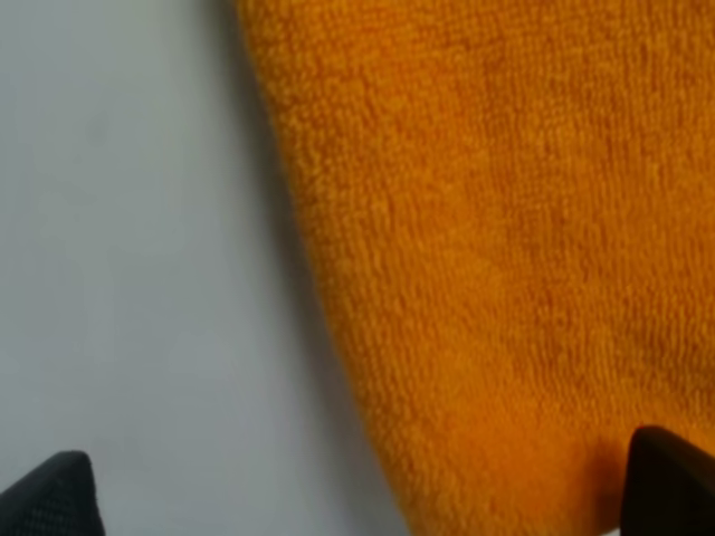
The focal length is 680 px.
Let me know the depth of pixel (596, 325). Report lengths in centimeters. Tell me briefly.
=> About 12.0 centimetres.
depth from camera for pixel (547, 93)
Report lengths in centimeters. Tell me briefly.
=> 10.7 centimetres from the camera.
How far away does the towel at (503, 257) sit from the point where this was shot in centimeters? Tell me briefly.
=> Depth: 11.5 centimetres.
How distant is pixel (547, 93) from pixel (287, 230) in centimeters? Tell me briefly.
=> Best guess: 4.8 centimetres.
